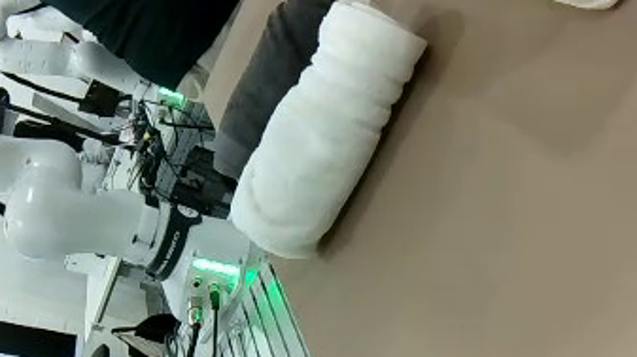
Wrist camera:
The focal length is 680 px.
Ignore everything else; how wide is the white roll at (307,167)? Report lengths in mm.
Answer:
83
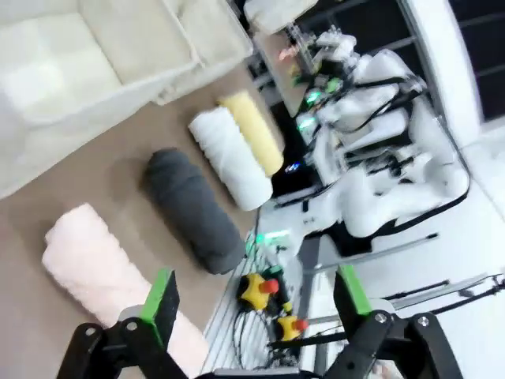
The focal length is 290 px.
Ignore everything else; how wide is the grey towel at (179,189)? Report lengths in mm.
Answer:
69
